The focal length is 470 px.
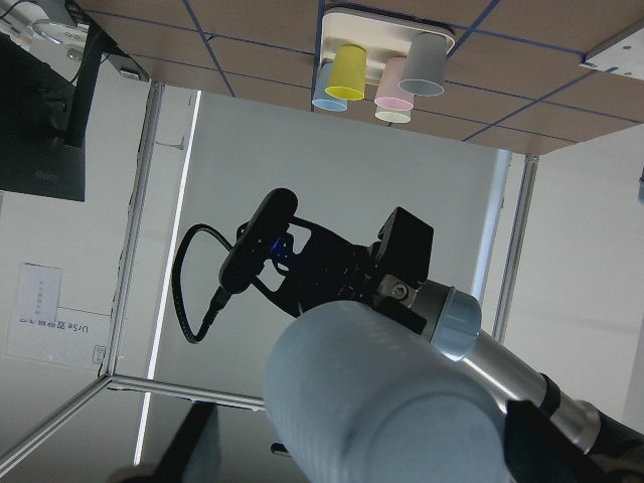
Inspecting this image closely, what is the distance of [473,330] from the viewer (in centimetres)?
46.8

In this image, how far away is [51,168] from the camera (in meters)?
1.180

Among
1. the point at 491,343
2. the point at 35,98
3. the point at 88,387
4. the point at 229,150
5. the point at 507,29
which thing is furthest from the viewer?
the point at 229,150

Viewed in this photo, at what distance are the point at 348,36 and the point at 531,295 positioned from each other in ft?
7.216

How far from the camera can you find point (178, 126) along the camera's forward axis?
100.73 inches

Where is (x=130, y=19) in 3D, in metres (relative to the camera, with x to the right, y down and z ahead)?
(-0.397, -0.455, 0.956)

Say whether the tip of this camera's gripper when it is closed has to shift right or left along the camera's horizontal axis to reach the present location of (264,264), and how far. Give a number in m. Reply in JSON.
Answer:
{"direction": "left", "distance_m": 0.056}

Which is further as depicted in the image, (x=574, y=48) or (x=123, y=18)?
(x=123, y=18)

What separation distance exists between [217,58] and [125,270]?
0.676 m

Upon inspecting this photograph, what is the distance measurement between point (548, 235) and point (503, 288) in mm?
1334

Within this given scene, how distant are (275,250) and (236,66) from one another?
3.012 feet

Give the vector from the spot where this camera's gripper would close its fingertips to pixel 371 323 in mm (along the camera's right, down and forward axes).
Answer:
(6, -26, 18)

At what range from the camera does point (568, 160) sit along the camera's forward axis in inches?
101.14

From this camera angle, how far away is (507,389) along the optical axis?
0.591m

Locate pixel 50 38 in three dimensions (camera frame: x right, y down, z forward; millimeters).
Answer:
(-802, -596, 1365)

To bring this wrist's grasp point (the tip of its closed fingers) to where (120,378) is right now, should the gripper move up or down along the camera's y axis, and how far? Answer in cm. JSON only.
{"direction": "down", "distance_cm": 35.7}

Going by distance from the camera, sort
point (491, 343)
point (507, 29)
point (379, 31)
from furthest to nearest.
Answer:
1. point (379, 31)
2. point (507, 29)
3. point (491, 343)

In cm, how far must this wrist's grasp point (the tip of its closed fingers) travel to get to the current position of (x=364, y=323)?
3.2

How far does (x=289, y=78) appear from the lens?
1148mm

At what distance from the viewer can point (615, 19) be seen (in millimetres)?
626

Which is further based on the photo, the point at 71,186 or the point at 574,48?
the point at 71,186

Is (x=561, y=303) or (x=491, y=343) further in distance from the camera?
(x=561, y=303)

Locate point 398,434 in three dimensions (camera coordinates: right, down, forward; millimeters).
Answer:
(20, 52, 127)

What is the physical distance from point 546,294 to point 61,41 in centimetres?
252.2

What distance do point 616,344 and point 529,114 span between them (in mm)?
2123

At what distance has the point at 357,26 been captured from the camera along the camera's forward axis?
30.88 inches

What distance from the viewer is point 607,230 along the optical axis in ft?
8.488
